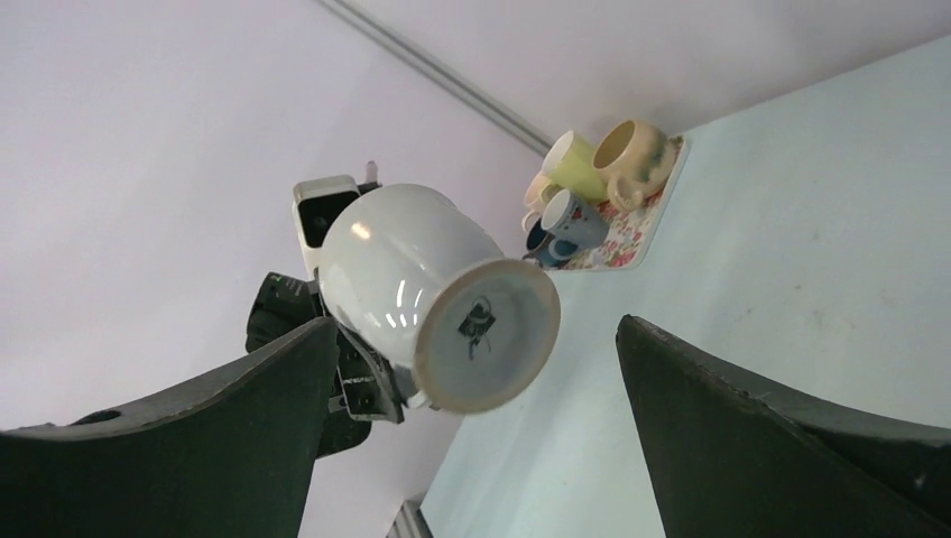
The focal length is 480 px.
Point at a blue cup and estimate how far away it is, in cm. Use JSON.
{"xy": [550, 249], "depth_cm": 76.4}
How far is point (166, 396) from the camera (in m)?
0.086
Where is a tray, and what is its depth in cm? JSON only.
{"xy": [622, 251], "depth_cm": 67.5}
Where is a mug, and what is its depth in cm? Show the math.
Location: (635, 154)
Opposite edges: (606, 185), (665, 134)
Apparent span = √((665 − 606)² + (185 − 134)²) = 78 px
True span ≈ 10.4 cm
Depth = focal length × true span ÷ apparent span = 480 × 10.4 ÷ 78 = 64.0 cm
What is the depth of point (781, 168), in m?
0.498
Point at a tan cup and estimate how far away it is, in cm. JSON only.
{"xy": [543, 189], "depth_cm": 78.6}
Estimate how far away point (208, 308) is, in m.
0.788
